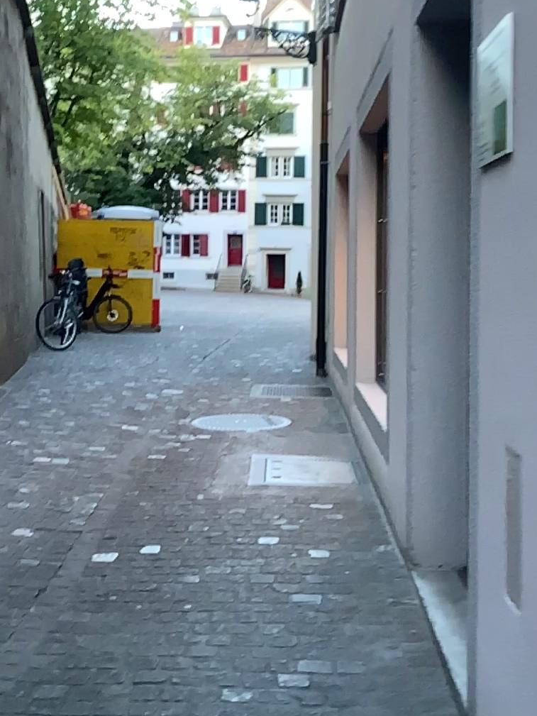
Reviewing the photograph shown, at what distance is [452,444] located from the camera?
4235 millimetres

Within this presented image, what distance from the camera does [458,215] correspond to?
13.1 feet

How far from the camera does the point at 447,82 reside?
400 cm

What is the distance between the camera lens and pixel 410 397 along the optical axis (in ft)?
15.1

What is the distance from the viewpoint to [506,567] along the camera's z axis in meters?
2.41

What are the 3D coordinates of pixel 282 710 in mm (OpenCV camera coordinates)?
(33, 933, 3139)

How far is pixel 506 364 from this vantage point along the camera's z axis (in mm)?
2383

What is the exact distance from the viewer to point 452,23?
3.66 metres

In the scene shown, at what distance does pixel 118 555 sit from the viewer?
4513mm

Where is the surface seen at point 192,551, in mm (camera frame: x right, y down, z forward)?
(-307, 763, 4589)

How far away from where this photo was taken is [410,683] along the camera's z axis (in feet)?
10.9
